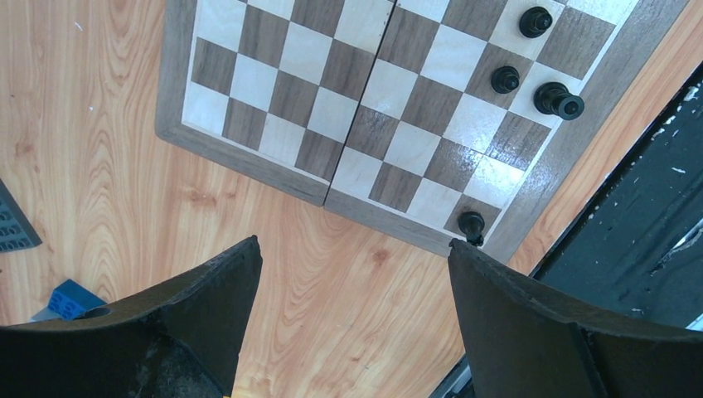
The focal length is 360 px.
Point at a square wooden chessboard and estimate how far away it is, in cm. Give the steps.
Pixel: (328, 94)
Edges: (157, 130), (597, 130)
Apparent span = 597 - 157 = 440 px
Physical span ≈ 30.5 cm
Distance = focal length × physical span / apparent span = 360 × 30.5 / 440 = 25.0 cm
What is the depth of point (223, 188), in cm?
31.4
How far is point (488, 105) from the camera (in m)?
0.222
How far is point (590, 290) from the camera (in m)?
0.288
